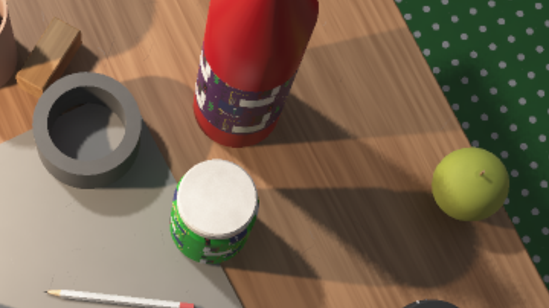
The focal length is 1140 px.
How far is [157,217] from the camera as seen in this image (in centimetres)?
111.2

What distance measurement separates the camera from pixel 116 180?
3.665 ft

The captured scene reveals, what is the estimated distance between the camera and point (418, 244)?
1.139 metres

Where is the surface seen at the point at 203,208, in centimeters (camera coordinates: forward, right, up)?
(101.1, -6.2, -4.8)

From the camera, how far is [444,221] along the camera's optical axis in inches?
45.27

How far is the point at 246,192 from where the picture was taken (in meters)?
1.020

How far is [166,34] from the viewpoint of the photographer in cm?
117.5

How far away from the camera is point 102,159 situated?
3.522ft

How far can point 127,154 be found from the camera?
1.078 metres

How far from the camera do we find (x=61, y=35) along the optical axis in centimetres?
112.4
